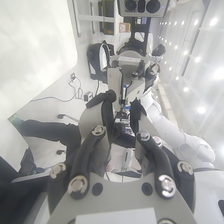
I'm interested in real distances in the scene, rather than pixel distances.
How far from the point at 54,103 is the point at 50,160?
0.70 meters

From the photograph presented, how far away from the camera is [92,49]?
2149 mm

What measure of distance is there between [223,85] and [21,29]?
473.3 cm

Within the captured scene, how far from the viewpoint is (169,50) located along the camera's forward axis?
18.790ft

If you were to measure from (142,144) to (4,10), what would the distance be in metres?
0.36

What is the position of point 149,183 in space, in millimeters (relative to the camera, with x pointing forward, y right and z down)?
(64, 21, 39)

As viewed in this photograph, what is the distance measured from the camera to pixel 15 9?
26.3cm

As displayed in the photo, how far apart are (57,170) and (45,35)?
1.334 ft

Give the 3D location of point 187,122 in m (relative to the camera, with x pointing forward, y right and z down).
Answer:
(4.557, 3.227, 0.426)

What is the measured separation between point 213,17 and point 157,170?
5981mm

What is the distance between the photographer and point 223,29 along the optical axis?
3159 mm

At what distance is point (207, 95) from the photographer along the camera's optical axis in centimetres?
373.9

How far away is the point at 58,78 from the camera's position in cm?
42.8

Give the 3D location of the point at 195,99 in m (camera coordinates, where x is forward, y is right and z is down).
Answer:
(4.245, 3.408, -0.513)

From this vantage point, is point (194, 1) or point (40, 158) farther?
point (194, 1)

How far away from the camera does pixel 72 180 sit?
0.07 metres

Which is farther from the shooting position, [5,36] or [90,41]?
[90,41]

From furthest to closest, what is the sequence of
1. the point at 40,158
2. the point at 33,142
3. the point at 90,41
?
1. the point at 90,41
2. the point at 40,158
3. the point at 33,142

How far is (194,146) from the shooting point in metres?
0.45

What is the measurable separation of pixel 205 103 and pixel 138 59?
16.254 feet

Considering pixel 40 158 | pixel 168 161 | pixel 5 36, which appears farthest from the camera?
pixel 40 158

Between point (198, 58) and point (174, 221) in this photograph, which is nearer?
point (174, 221)

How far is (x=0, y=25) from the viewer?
24.3 centimetres
